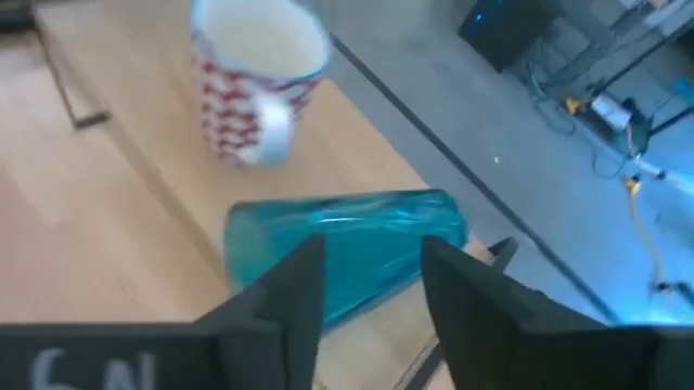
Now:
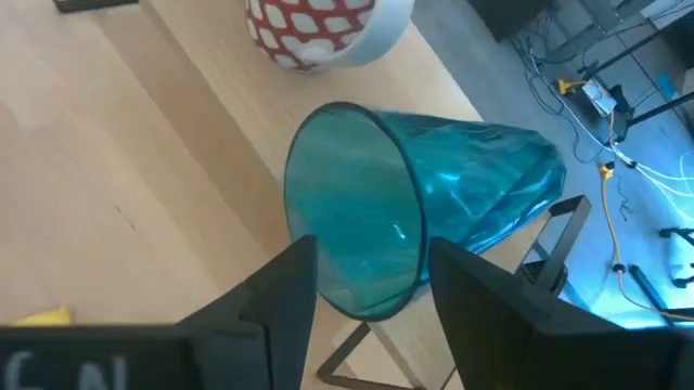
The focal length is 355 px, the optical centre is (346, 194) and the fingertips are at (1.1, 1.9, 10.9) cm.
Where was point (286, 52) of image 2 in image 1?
[229, 155]
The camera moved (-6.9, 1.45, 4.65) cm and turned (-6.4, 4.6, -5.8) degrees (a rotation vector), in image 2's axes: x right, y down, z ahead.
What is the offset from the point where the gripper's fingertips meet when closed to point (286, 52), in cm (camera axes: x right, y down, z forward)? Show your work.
Match in image 1: (229, 155)
Lens distortion: small
With the camera's turn undone = (229, 155) rotated by (6.4, -4.6, 5.8) degrees = (201, 99)
Disparity in x = 201 - 286 = -85 px
Pixels from centre = 201 - 346 = -145 px
Depth = (focal length * move right - pixels from centre * move ahead) / disparity = (355 * (-6.9) - (-145) * 4.65) / (-85) = (-2449.5 - (-674.25)) / (-85) = -1775.25 / (-85) = 20.9 cm
Right of the camera = (x - centre x) * depth / focal length = (286 - 346) * 20.9 / 355 = -3.5 cm
Down from the camera = (y - centre y) * depth / focal length = (52 - 194) * 20.9 / 355 = -8.4 cm
Offset = (right, down, depth) - fingertips = (-3.5, -8.4, 20.9) - (1.1, 1.9, 10.9) = (-4.6, -10.3, 10.0) cm
Between the fingers? no
